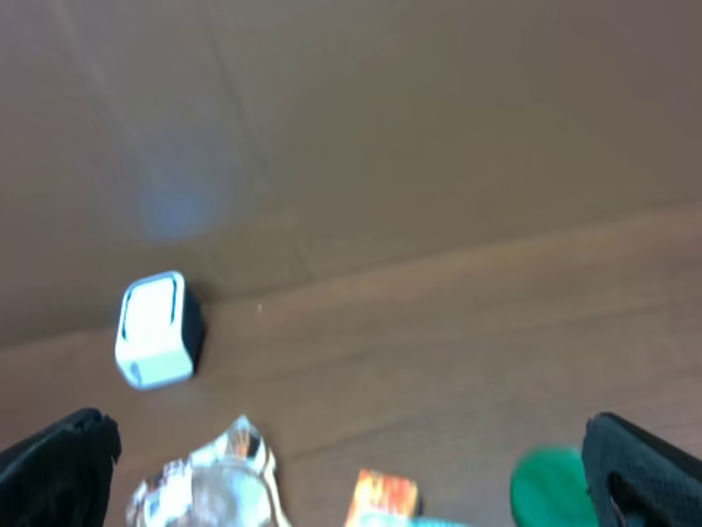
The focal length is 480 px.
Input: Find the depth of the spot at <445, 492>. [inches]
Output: The range from the camera to the spot at <445, 492> is 16.1 inches.
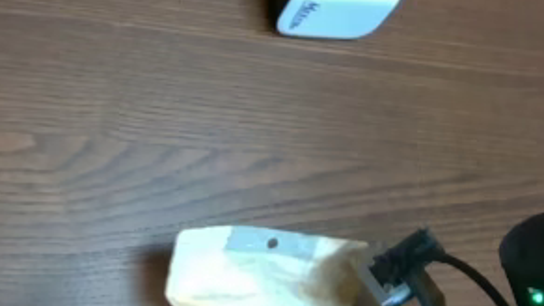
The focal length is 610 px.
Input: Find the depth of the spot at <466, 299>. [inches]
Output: The range from the camera to the spot at <466, 299> is 20.4 inches.
